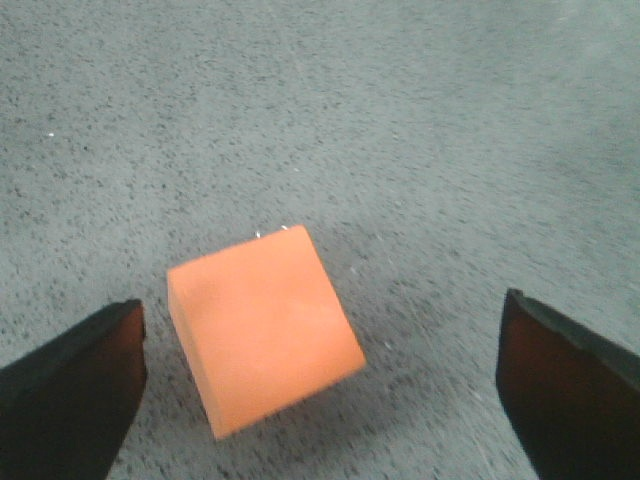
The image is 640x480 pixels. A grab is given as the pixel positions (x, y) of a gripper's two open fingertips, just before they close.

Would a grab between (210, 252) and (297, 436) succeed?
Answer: Yes

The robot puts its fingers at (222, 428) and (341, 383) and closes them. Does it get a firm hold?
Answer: No

